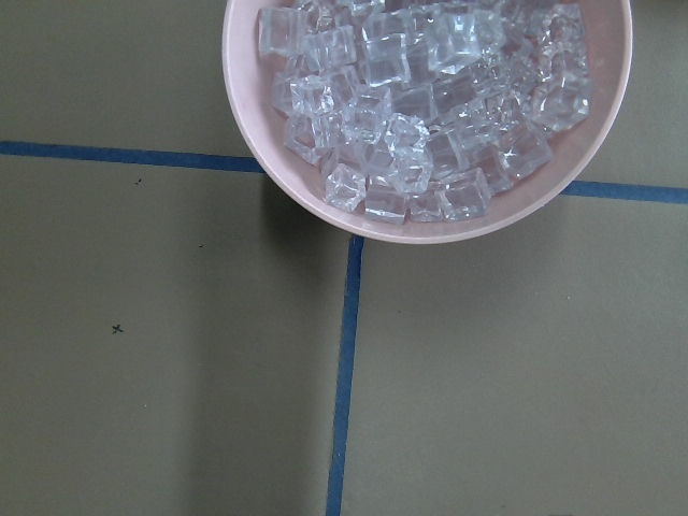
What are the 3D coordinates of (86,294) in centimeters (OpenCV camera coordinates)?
(-18.9, 2.7, 36.3)

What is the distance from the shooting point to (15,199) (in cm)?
36.6

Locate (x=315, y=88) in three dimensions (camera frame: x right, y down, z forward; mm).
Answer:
(-17, -97, 289)

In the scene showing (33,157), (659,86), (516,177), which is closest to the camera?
(516,177)

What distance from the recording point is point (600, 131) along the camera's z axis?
0.812ft

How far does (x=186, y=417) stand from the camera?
0.357 m

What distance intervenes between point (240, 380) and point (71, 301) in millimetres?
137

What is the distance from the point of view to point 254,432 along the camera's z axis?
1.161 ft

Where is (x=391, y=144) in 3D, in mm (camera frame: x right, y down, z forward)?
(26, -64, 283)

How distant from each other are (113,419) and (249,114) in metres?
0.247

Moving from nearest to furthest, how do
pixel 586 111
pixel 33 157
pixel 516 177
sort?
1. pixel 586 111
2. pixel 516 177
3. pixel 33 157

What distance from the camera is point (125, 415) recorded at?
1.183 ft

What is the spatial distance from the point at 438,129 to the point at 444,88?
0.074ft

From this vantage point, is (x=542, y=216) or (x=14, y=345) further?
(x=14, y=345)

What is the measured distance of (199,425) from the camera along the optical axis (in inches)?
14.05

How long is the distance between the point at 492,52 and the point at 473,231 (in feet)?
0.345

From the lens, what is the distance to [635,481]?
1.102 feet

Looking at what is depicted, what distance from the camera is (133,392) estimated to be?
360 mm

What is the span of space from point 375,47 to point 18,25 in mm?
277

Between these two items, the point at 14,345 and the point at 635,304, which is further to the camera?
the point at 14,345

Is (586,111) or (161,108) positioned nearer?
(586,111)

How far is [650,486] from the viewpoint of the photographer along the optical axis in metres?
0.335

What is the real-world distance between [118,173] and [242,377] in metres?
0.173
